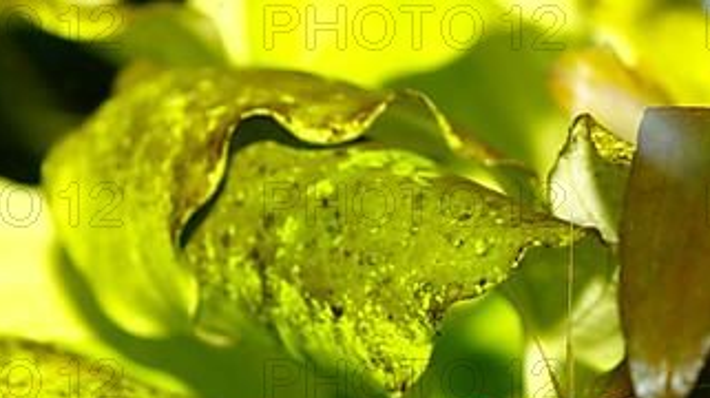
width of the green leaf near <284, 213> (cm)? 2.0
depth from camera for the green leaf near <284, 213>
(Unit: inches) 8.4
